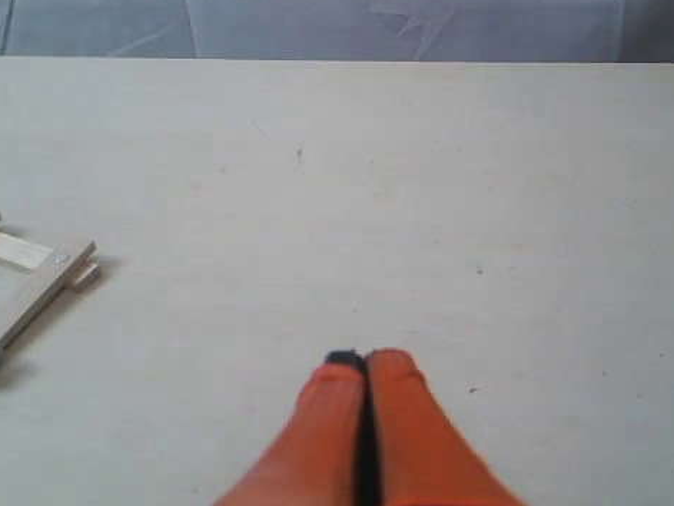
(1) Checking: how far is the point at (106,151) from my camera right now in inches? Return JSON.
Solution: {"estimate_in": 21.7}
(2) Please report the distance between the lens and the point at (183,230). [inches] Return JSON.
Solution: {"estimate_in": 18.2}
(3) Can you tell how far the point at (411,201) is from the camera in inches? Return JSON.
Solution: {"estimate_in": 18.9}
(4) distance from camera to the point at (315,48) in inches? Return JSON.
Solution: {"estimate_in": 31.5}
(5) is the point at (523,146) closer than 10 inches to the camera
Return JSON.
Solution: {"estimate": false}
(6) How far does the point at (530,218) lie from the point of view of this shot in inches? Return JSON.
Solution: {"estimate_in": 18.0}
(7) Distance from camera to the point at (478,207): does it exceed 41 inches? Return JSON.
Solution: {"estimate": false}
